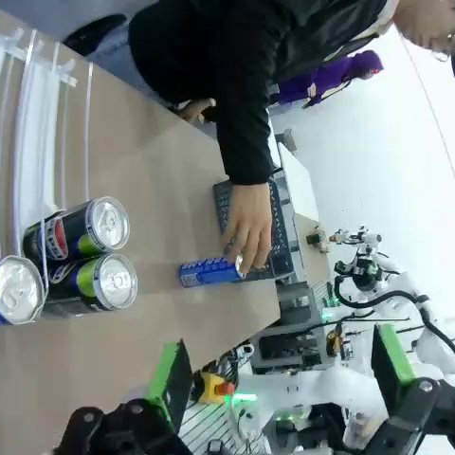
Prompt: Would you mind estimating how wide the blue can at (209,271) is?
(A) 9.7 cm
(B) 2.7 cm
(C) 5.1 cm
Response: (C)

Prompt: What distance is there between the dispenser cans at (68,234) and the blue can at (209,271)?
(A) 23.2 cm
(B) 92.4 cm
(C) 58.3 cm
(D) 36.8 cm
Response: (D)

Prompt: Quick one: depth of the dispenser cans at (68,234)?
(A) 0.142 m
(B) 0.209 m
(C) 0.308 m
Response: (C)

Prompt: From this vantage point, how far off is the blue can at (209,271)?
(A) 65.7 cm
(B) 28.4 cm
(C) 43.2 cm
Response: (A)

